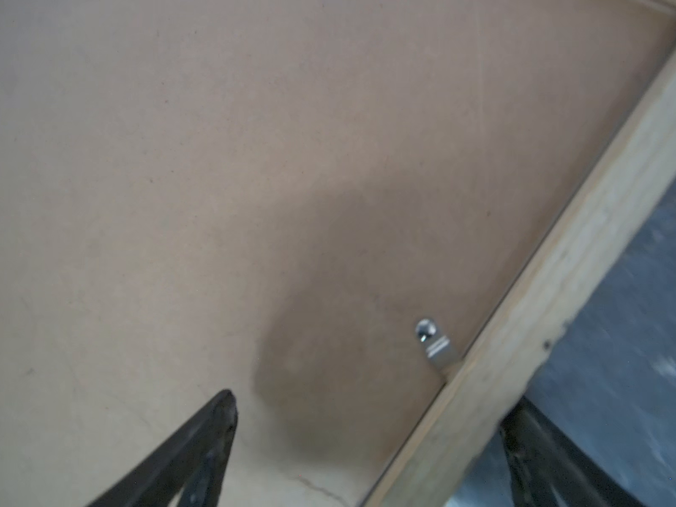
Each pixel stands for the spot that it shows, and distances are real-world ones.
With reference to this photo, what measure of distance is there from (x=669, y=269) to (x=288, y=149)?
13.8 centimetres

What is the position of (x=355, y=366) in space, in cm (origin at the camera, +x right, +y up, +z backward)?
(0.7, -4.0, -11.0)

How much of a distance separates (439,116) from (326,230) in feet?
0.194

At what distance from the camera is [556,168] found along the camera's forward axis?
91 mm

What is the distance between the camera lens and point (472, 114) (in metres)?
0.100

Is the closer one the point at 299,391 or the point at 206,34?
the point at 299,391

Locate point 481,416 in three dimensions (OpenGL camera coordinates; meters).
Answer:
(0.043, -0.045, -0.083)

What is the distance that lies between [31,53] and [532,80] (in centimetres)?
25.5

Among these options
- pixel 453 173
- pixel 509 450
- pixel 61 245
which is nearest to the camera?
pixel 509 450

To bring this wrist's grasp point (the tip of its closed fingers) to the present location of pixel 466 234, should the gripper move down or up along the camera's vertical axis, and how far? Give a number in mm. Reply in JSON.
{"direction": "up", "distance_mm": 54}

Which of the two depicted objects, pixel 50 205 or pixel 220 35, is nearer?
pixel 220 35

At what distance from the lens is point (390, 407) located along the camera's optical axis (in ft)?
0.344

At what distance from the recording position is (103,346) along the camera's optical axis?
14.5 centimetres

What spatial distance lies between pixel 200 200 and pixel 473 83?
12.1 cm

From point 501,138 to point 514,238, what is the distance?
3.4 centimetres

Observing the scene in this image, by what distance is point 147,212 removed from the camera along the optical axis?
0.141 m

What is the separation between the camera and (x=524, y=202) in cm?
9.3

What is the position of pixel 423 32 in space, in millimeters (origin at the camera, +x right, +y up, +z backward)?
(34, 81, -106)

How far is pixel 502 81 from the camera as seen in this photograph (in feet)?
0.318

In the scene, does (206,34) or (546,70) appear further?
(206,34)

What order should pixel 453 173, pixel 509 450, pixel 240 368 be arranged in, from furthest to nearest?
pixel 240 368 → pixel 453 173 → pixel 509 450

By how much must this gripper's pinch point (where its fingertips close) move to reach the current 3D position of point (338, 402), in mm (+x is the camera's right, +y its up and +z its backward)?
(-8, -5, -15)

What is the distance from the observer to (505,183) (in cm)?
9.6

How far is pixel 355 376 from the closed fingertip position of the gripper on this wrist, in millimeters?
14

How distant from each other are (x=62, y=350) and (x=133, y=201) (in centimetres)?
7.5

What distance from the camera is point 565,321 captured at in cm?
7.8

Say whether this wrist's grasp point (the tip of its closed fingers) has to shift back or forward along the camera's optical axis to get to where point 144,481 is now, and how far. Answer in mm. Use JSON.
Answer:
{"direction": "back", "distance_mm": 26}
